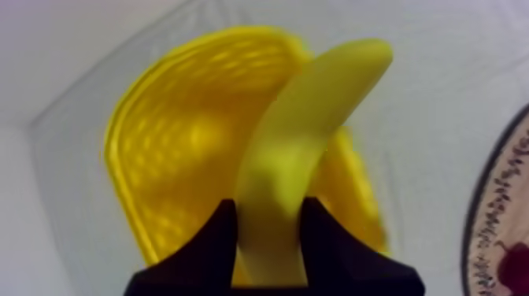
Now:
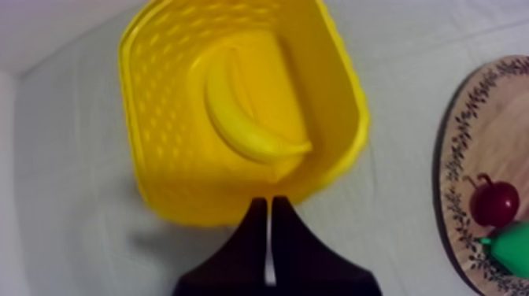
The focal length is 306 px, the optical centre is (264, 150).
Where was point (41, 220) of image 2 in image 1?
[78, 271]
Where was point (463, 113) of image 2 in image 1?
[504, 173]
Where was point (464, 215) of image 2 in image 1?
[490, 279]
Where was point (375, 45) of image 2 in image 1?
[409, 86]
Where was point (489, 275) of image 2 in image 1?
out of view
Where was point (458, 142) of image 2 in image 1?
[494, 206]
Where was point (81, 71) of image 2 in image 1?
[80, 125]
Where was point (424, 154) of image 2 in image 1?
[457, 218]
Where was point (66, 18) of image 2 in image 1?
[49, 73]
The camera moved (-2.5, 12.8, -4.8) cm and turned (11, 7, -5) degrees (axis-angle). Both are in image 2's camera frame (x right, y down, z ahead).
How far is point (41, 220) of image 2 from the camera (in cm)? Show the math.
In image 1: (78, 271)
Lens distortion: too large to triangulate
Depth ~ 36.0 cm
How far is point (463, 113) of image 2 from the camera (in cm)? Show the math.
In image 1: (504, 173)
Lens distortion: too large to triangulate
Depth ~ 28.9 cm
